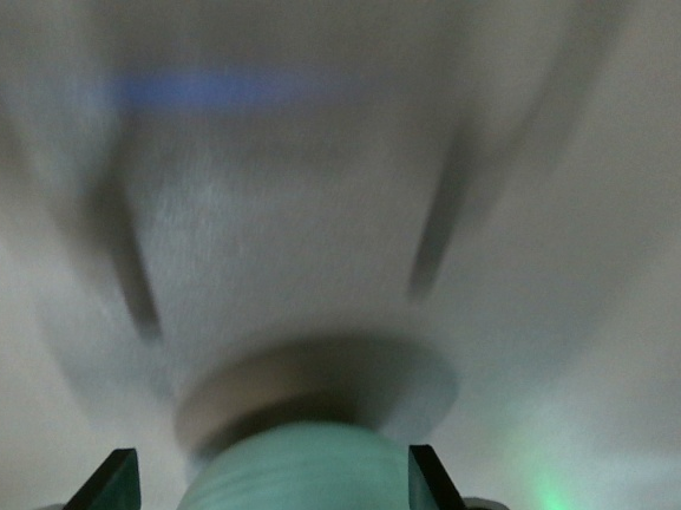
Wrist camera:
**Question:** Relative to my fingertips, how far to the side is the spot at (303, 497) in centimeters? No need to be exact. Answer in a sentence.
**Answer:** I'd say 1 cm to the right.

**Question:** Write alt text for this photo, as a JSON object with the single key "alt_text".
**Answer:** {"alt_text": "Blurry close view of a pale grey surface with dark shadows, and a rounded pale green object between two dark gripper tips at the bottom edge."}

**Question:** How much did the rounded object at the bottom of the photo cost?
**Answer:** The photo can't show what the rounded object cost.

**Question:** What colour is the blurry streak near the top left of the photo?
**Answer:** The streak is blue.

